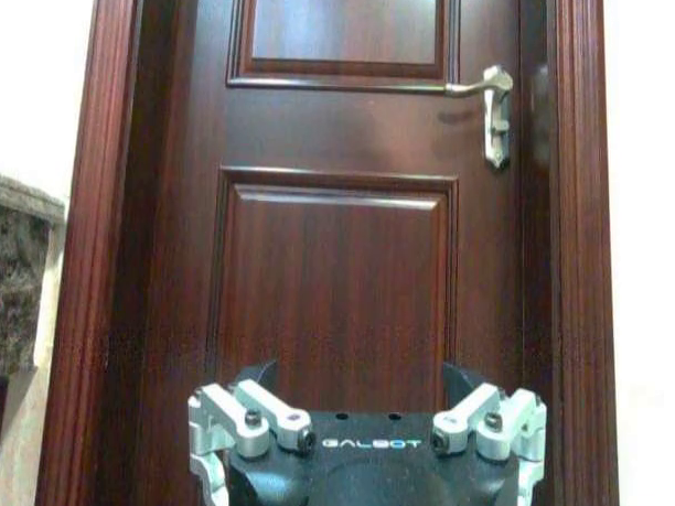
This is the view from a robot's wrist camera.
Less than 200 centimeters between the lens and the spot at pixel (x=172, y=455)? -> Yes
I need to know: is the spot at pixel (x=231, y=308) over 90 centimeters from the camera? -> No
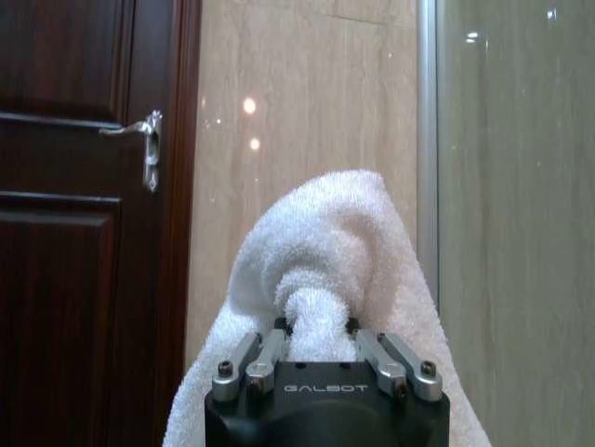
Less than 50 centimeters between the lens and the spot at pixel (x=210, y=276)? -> No
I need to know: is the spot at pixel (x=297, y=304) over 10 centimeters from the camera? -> Yes
